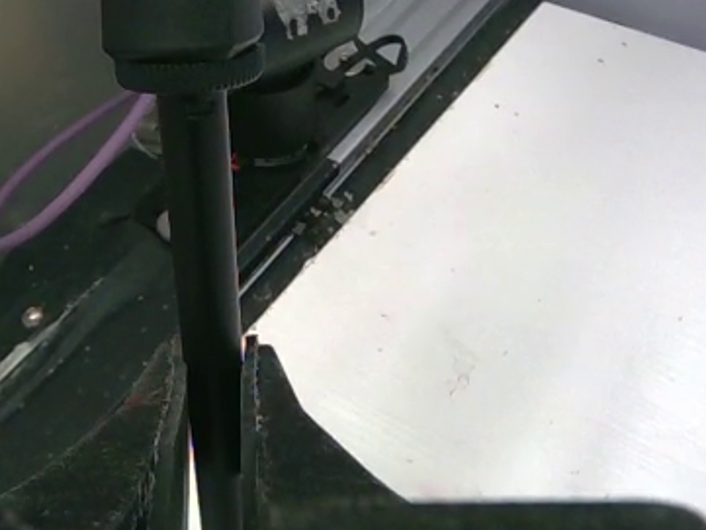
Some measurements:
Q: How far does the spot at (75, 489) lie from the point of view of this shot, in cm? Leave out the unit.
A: 7.7
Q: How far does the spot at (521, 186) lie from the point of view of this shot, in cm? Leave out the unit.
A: 48.1
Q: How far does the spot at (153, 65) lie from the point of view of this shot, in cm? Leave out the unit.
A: 10.1
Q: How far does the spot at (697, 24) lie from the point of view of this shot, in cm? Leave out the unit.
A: 60.8
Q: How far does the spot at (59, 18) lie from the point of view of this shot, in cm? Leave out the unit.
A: 58.8
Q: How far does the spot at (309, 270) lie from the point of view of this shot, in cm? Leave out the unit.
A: 43.7
